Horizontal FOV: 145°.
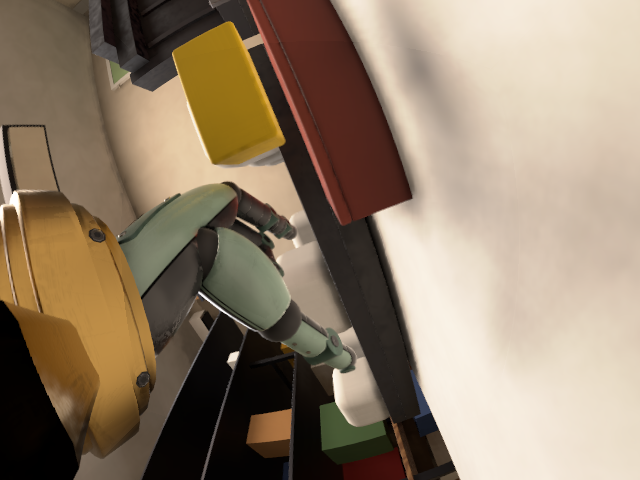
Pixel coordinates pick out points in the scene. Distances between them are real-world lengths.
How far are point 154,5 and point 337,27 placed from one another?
4.250 feet

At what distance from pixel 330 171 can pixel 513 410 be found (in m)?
0.177

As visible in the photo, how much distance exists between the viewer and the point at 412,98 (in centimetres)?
10.0

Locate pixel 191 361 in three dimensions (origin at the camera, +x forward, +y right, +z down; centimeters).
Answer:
(262.2, -159.8, 151.1)

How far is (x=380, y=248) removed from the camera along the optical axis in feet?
1.292

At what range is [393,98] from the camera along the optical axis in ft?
0.392

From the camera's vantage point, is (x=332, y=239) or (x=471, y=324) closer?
(x=471, y=324)

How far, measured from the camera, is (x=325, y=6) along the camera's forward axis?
119mm

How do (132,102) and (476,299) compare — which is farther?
(132,102)

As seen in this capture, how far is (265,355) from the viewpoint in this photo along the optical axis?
81.03 inches

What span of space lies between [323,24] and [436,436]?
162.9cm

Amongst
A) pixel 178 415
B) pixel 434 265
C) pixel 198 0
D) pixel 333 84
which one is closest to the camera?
pixel 333 84

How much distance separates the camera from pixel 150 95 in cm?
216.6

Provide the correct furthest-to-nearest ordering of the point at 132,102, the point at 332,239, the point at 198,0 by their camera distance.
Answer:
the point at 132,102 > the point at 198,0 > the point at 332,239

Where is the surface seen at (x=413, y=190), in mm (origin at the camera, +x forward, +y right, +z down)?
(153, 60, -32)

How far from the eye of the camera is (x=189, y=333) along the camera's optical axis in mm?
2840

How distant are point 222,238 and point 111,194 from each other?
324.5 centimetres

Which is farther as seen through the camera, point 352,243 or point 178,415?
point 178,415

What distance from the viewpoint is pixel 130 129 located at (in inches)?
89.06

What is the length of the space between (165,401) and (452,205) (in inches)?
116.60

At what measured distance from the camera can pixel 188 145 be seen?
2.390 m

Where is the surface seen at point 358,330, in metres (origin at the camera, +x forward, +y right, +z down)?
(0.409, 0.065, 0.154)

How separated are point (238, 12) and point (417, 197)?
1.047m
